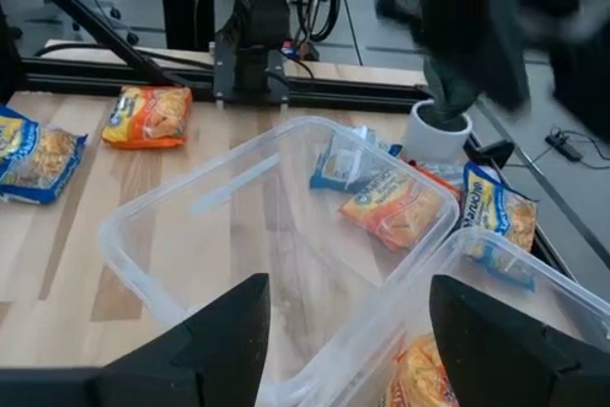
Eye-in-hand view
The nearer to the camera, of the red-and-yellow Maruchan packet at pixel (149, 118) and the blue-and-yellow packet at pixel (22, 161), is the blue-and-yellow packet.
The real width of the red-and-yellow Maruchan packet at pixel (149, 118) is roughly 4.1 in.
